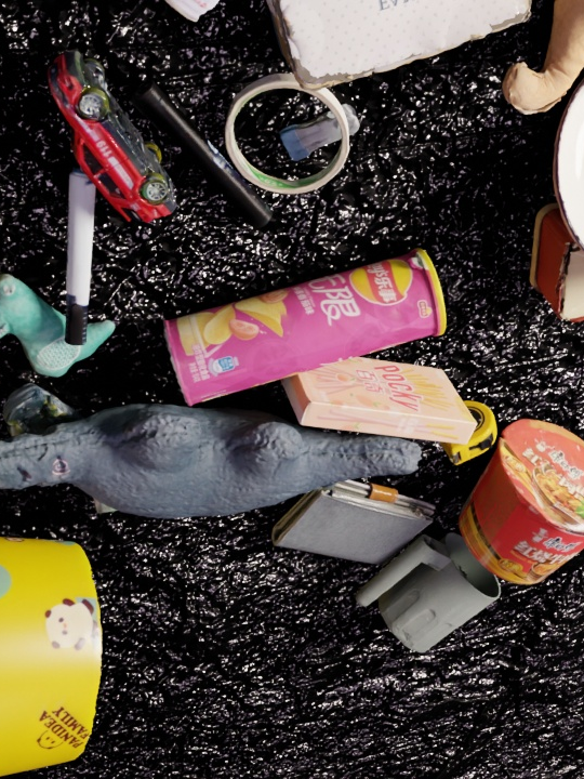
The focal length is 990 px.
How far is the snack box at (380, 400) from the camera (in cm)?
83.4
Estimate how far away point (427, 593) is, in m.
0.983
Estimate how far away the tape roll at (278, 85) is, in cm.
68.9
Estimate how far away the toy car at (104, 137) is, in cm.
64.6
